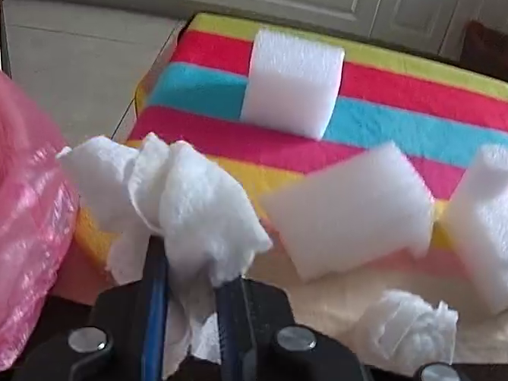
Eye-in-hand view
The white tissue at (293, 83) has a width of 64 mm.
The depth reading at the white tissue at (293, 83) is 320 mm.
